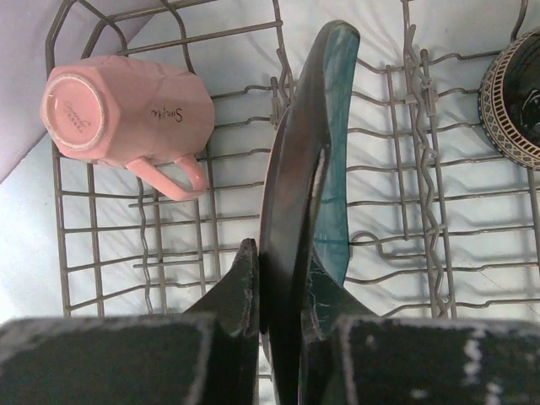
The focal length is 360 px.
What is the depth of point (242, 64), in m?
0.335
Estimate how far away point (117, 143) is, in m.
0.232
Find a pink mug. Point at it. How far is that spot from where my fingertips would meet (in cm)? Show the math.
Where the fingertips would meet: pixel (283, 246), depth ≈ 14.9 cm
Pink mug: pixel (132, 109), depth ≈ 23.0 cm
Ahead = object depth − fingertip depth = 23.0 − 14.9 = 8.1 cm
Right of the fingertips ≈ -9.8 cm
Down from the fingertips ≈ -7.8 cm
Straight-line distance = √(ahead² + right² + down²) = √(8.1² + (-9.8)² + (-7.8)²) = 14.9 cm
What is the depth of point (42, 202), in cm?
37.7
